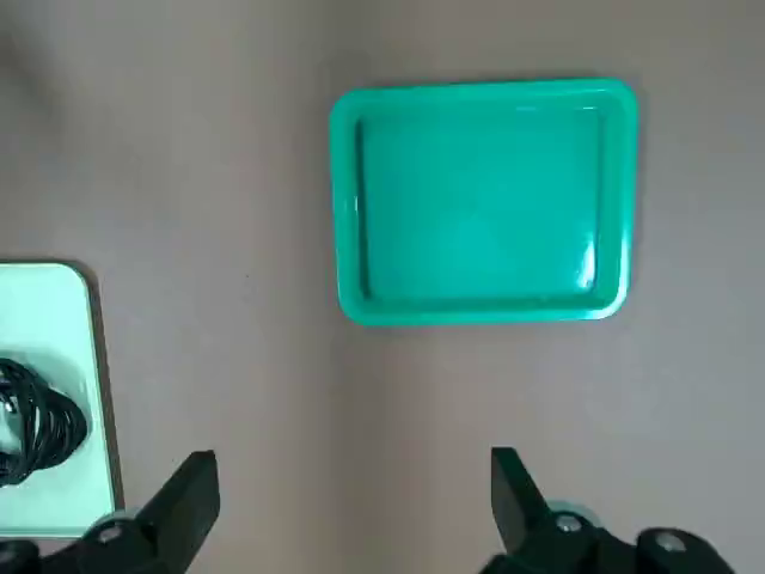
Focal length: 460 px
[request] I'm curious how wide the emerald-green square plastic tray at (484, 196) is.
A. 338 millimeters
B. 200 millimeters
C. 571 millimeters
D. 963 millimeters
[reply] A. 338 millimeters
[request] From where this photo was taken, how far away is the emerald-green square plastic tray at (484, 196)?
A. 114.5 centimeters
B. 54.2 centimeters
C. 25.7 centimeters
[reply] B. 54.2 centimeters
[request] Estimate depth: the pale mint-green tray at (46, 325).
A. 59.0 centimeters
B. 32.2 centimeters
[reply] A. 59.0 centimeters
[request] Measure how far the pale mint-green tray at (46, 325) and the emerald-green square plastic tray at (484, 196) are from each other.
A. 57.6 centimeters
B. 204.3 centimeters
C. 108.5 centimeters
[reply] A. 57.6 centimeters
